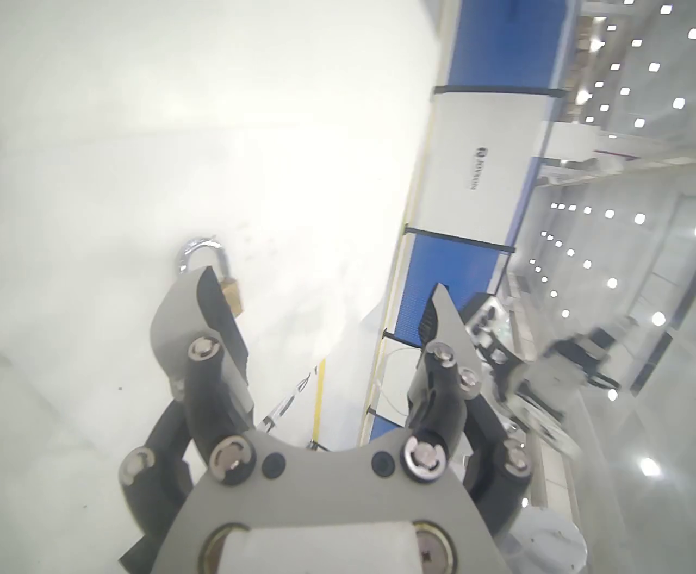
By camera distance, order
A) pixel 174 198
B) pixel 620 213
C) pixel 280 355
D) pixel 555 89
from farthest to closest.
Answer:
pixel 620 213 → pixel 555 89 → pixel 280 355 → pixel 174 198

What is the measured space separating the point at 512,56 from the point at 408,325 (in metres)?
2.937

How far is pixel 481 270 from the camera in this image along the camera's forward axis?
282.5 centimetres

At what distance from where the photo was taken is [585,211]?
4.859 m

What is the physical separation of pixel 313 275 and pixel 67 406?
0.262 meters

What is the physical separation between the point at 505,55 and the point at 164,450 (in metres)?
3.283

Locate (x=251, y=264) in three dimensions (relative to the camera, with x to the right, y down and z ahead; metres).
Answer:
(-0.079, -0.020, 0.237)

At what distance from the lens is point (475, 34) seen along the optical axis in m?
2.160

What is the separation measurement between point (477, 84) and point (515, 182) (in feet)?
3.181

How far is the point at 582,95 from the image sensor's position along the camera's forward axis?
3.821 meters

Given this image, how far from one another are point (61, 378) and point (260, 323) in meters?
0.163

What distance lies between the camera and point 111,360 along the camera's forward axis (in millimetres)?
154

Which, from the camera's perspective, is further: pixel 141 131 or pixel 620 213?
pixel 620 213

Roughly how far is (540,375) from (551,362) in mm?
18

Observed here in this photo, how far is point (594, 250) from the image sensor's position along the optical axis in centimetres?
489.6

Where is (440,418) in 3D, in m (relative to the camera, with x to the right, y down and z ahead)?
(0.028, 0.036, 0.070)

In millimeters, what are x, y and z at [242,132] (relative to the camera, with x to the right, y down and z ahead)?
(-70, -113, 186)

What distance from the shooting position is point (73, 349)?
0.135 meters

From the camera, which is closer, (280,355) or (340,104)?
(340,104)

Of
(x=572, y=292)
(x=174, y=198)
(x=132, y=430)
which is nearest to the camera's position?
(x=174, y=198)

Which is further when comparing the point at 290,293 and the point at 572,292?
the point at 572,292

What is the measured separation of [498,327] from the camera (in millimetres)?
312

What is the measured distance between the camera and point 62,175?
11.0cm
